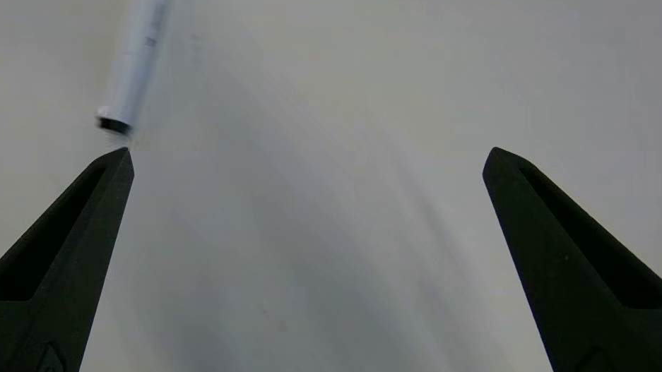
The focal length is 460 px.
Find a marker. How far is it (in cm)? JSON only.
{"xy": [143, 45], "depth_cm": 23.5}
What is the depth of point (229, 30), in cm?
23.7
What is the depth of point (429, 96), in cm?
22.3
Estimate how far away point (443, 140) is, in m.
0.217
